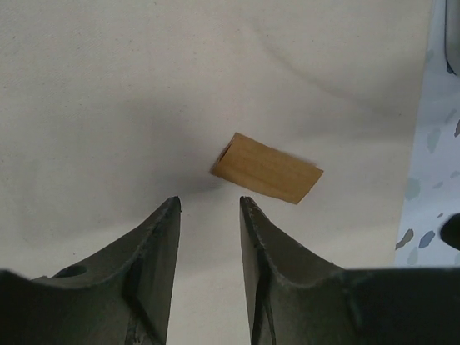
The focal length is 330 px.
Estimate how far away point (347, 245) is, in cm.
20.8
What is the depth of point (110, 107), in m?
0.14
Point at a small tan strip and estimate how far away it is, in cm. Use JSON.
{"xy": [248, 163], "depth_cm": 16.3}
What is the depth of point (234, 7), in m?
0.14
